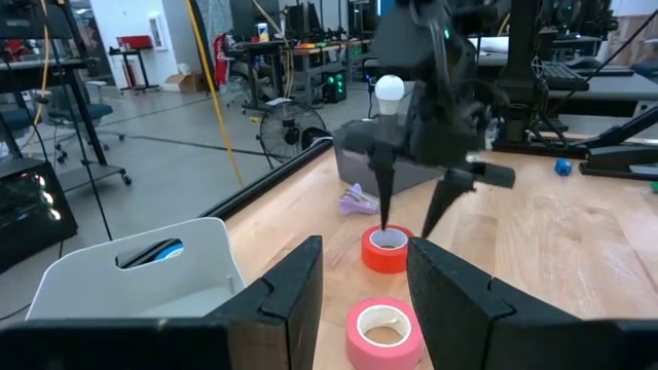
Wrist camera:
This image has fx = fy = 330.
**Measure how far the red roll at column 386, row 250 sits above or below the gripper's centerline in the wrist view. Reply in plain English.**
In the wrist view, the vertical jog that puts the tool tip in line with the red roll at column 386, row 250 is 12.6cm down.

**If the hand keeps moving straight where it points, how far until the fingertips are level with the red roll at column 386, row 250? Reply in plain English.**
The forward distance from the fingertips along the gripper's pointing direction to the red roll at column 386, row 250 is 21.3cm.

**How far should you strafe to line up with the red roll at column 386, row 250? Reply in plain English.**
With respect to the gripper tips, the lateral displacement of the red roll at column 386, row 250 is 4.7cm right.

